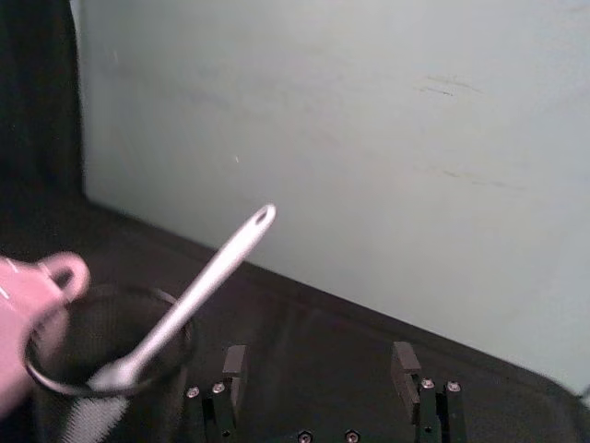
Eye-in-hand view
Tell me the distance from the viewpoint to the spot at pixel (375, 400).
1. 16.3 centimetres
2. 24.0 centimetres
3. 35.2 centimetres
3
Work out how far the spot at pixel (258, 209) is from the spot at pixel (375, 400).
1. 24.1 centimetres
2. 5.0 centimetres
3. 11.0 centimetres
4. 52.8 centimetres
4
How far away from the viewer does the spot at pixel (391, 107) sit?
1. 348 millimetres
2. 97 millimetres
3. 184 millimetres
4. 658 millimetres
4
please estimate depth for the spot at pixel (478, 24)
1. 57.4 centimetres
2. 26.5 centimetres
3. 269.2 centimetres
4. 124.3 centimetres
1
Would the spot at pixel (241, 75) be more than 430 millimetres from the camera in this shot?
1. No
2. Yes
2
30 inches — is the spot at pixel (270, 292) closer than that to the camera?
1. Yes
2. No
1
